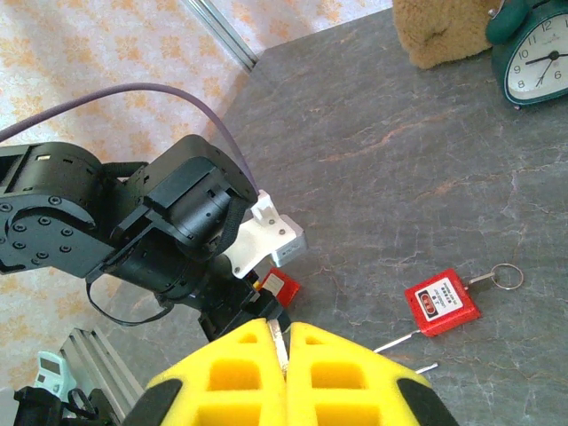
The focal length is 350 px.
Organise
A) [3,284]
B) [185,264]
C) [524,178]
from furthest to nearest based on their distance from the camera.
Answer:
[3,284], [524,178], [185,264]

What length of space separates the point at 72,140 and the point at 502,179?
0.703 m

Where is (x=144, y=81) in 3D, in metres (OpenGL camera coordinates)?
(-0.303, 0.273, -0.728)

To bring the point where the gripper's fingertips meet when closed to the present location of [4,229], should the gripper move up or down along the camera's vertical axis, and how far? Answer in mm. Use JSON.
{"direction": "up", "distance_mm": 24}

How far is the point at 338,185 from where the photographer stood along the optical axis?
0.442 m

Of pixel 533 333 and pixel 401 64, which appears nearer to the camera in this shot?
pixel 533 333

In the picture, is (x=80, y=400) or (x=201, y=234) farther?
(x=80, y=400)

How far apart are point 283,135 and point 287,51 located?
0.276 m

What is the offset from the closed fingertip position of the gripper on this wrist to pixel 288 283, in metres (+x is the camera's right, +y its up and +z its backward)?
(0.001, -0.047, -0.296)

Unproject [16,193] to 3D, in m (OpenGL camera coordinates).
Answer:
(-0.156, 0.009, -0.197)

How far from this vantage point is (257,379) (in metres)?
0.069

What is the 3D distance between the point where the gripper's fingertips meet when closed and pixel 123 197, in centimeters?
19.6

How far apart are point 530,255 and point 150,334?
50.2 cm

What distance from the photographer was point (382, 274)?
340 mm

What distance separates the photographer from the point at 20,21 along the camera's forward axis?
1.910 feet

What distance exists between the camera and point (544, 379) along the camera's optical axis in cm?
22.9

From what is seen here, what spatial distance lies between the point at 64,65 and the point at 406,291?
698mm

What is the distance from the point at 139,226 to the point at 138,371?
14.08 inches

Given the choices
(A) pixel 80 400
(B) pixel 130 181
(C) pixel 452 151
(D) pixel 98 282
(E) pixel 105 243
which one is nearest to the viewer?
(E) pixel 105 243

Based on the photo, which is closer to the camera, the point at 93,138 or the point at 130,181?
the point at 130,181

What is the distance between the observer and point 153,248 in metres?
0.256

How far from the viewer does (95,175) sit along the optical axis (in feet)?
0.795

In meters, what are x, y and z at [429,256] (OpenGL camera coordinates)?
(0.131, -0.043, -0.321)

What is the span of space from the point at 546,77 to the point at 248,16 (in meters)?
0.636

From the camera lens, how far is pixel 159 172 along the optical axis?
9.43 inches

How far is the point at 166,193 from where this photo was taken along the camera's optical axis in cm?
23.6

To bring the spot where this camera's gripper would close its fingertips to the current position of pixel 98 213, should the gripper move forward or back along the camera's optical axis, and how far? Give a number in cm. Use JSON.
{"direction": "forward", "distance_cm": 14.1}
